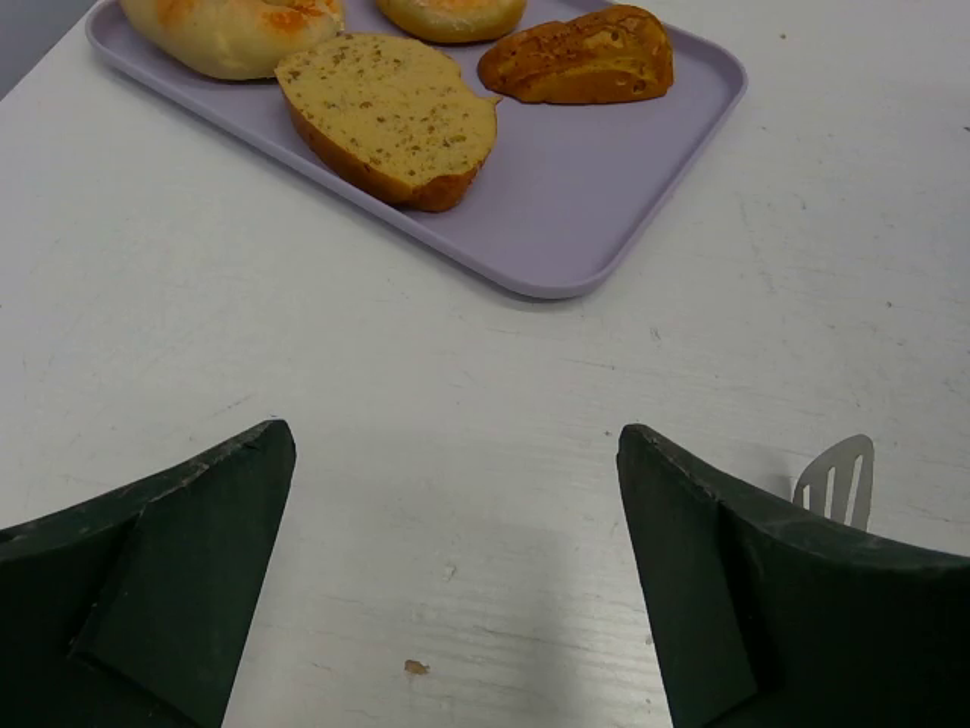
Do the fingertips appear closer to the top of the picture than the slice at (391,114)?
No
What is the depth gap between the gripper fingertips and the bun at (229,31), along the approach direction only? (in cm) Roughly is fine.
About 23 cm
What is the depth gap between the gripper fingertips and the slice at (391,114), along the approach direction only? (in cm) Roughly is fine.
About 17 cm
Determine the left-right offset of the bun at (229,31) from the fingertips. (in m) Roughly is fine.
Left by 0.11 m
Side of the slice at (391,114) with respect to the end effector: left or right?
Left
